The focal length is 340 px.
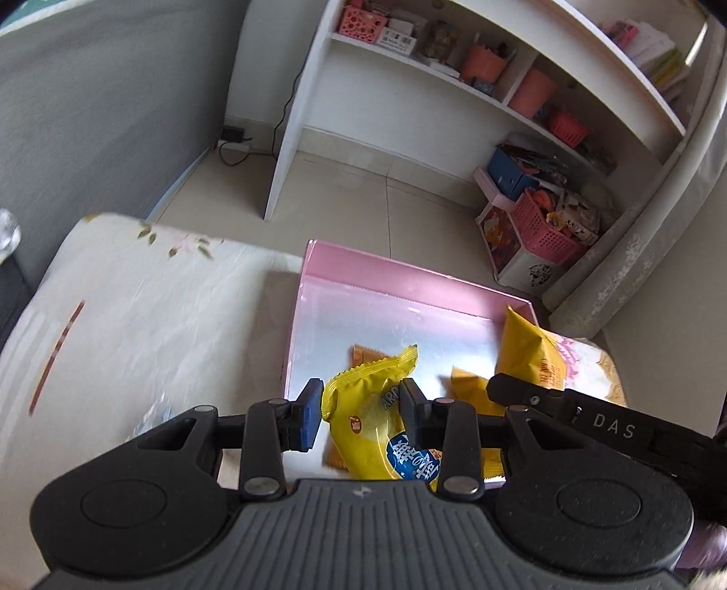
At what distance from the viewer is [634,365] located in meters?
0.748

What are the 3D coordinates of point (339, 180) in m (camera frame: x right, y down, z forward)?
(-0.067, -0.403, 1.014)

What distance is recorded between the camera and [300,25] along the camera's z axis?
67.1 centimetres

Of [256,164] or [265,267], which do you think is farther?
[256,164]

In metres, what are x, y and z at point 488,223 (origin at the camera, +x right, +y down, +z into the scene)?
(0.450, -0.300, 1.103)

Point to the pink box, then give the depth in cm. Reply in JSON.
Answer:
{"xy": [409, 282], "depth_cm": 32.7}

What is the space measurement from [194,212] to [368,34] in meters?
0.610

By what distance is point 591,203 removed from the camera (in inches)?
32.21

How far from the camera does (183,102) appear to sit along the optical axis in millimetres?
541

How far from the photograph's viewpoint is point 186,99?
0.546 m

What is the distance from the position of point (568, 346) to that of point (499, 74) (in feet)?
2.531

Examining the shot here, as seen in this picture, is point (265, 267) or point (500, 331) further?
point (500, 331)

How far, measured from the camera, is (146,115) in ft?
1.388

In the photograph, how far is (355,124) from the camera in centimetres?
98.8

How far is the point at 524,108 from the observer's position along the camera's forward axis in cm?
73.4

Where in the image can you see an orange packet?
(363,354)

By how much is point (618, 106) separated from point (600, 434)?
0.767 metres

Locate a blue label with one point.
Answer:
(410,457)

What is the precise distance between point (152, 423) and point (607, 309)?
1049 millimetres

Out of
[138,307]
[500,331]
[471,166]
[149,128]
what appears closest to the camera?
[138,307]
